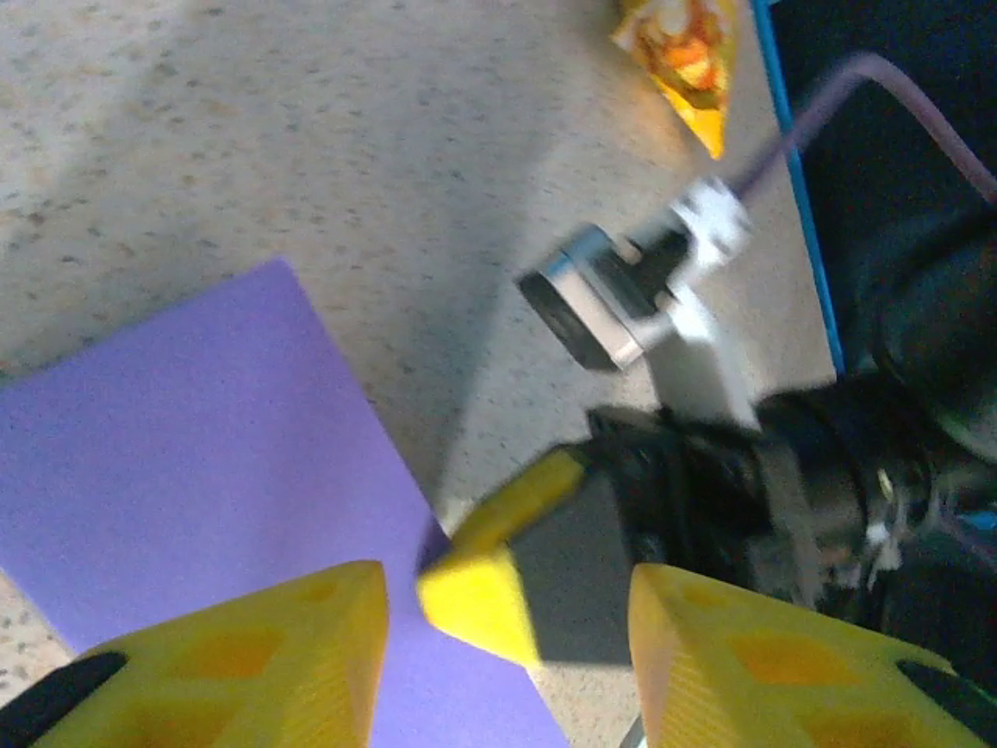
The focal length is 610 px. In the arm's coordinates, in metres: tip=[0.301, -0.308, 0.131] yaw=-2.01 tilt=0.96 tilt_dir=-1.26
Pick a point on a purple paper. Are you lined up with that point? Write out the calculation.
Purple paper: pixel (203, 460)
Where the gripper would land if lowered straight down: (244, 530)
Error right in the image ≈ -0.011 m
Error up in the image ≈ 0.018 m
Image right, in the arm's axes = (cos(yaw), sin(yaw)) = (cos(-2.01), sin(-2.01)) = (-0.425, -0.905)
Image up, in the arm's axes = (-sin(yaw), cos(yaw)) = (0.905, -0.425)
Move = error right · image right + error up · image up = -0.011 · (-0.425, -0.905) + 0.018 · (0.905, -0.425) = (0.021, 0.002) m
Target = tip + move = (0.301, -0.308) + (0.021, 0.002) = (0.322, -0.306) m
Distance to move = √(0.021² + 0.002²) = 0.021 m
Lined up (within 0.02 m)? 0.021 ≥ 0.02, so no
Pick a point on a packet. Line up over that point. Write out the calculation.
Packet: pixel (679, 39)
Where the gripper would land if lowered straight down: (244, 530)
Error right in the image ≈ 0.210 m
Error up in the image ≈ 0.240 m
Image right, in the arm's axes = (cos(yaw), sin(yaw)) = (cos(-2.01), sin(-2.01)) = (-0.425, -0.905)
Image up, in the arm's axes = (-sin(yaw), cos(yaw)) = (0.905, -0.425)
Move = error right · image right + error up · image up = 0.210 · (-0.425, -0.905) + 0.240 · (0.905, -0.425) = (0.128, -0.292) m
Target = tip + move = (0.301, -0.308) + (0.128, -0.292) = (0.429, -0.600) m
Distance to move = √(0.128² + (-0.292)²) = 0.319 m
Lined up already (within 0.02 m)? 0.319 ≥ 0.02, so no
